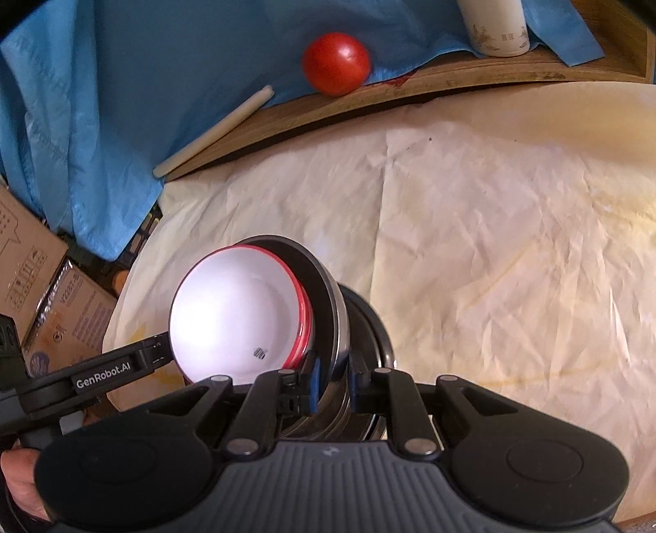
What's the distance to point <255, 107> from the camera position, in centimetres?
35.2 centimetres

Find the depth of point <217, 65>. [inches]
12.0 inches

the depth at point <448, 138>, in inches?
10.9 inches

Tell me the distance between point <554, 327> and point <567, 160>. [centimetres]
16.4 centimetres

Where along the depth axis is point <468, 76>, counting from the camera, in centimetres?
21.7 centimetres

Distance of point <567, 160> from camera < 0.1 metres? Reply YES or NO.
NO

